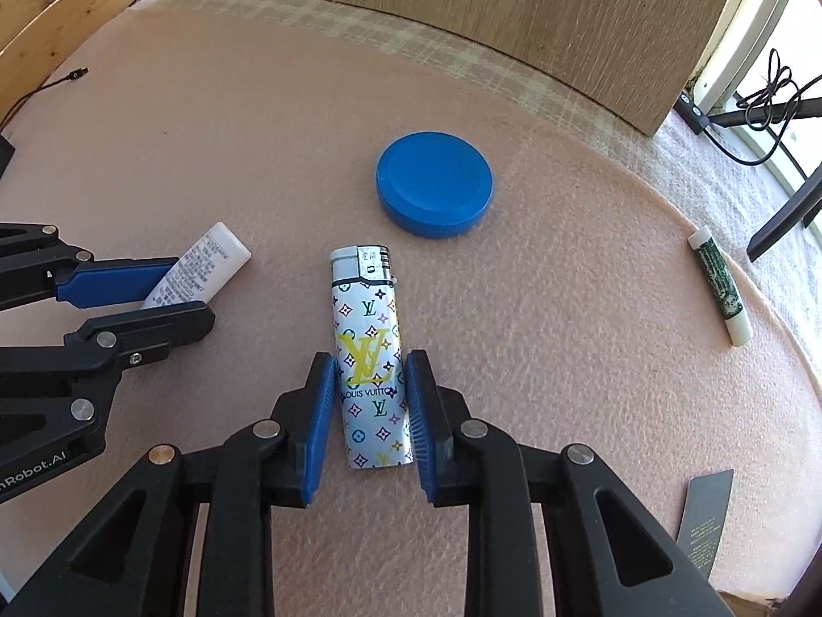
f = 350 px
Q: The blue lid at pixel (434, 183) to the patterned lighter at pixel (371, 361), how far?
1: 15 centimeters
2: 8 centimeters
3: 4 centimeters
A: 2
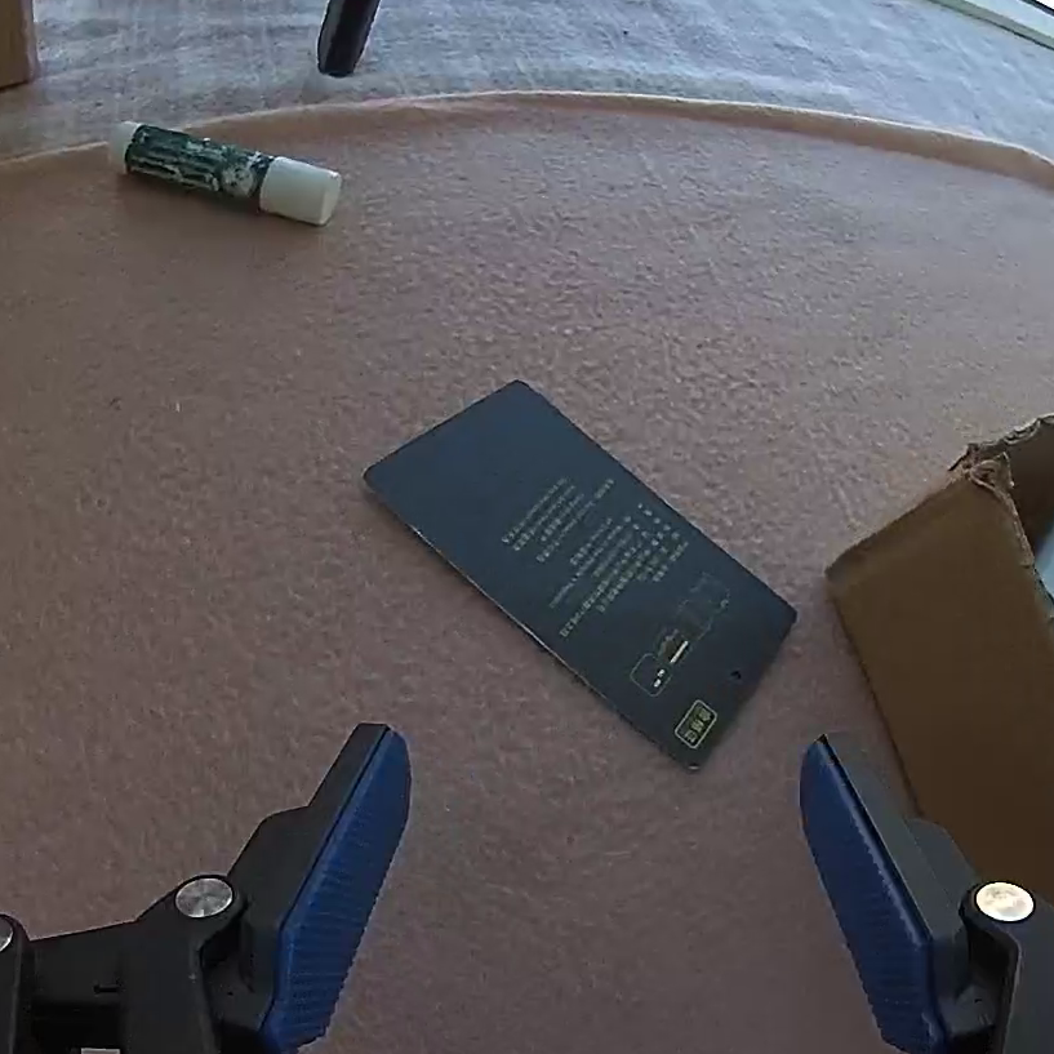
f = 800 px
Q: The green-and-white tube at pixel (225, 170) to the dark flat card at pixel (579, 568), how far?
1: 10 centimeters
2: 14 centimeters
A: 2
